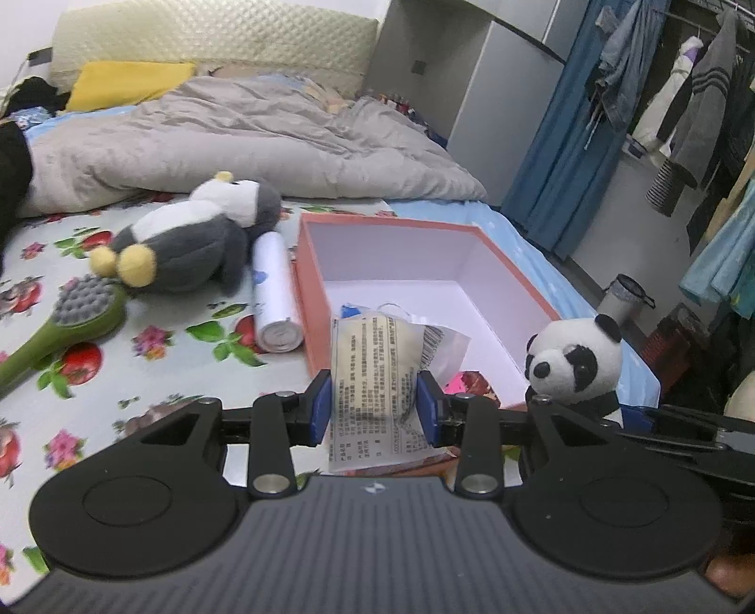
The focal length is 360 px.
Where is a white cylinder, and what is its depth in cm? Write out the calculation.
Pixel: (275, 293)
Edges: (252, 296), (292, 288)
Apparent size = √((292 - 252)² + (296 - 288)²) = 41 px
Physical size ≈ 5.4 cm
Depth = focal length × physical size / apparent size = 360 × 5.4 / 41 = 47.4 cm
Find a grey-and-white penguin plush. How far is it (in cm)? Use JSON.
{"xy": [188, 246], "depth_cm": 38.1}
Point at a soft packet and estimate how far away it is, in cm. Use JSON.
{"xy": [372, 372], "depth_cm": 14.9}
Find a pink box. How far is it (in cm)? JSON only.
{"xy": [311, 293], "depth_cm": 40.8}
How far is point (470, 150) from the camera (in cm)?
201.0
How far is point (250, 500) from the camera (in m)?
0.057
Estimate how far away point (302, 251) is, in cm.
46.8
